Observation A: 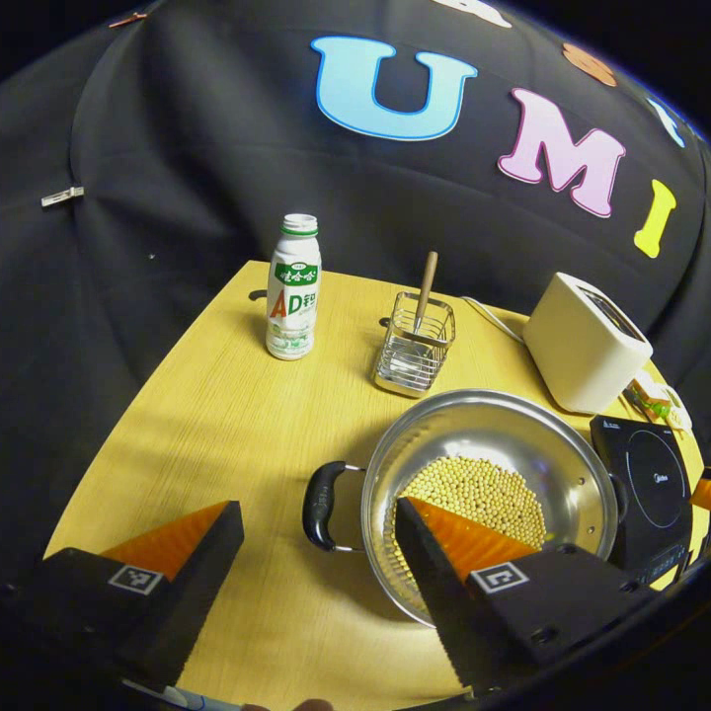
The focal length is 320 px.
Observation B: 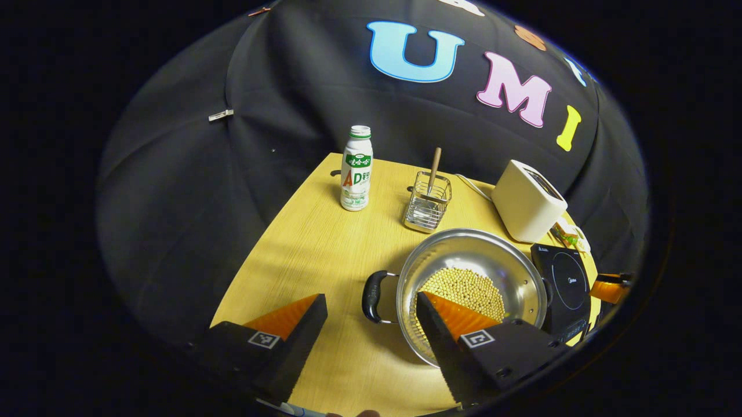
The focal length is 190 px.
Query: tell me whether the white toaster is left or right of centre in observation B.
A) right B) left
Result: A)
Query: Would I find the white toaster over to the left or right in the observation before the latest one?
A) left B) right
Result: B)
